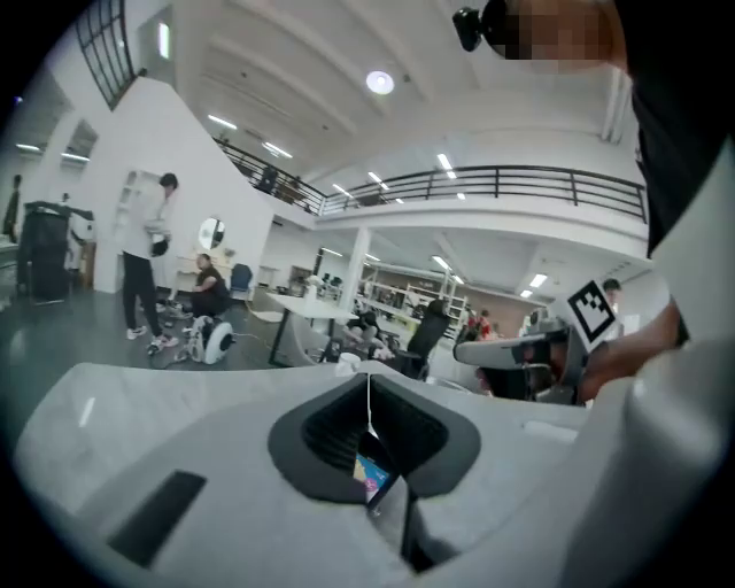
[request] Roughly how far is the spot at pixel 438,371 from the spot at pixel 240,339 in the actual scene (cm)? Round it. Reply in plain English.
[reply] Straight-line distance, the spot at pixel 438,371 to the spot at pixel 240,339: 239 cm.
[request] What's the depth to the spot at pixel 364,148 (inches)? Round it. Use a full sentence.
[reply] From where the picture was taken, the spot at pixel 364,148 is about 198 in away.
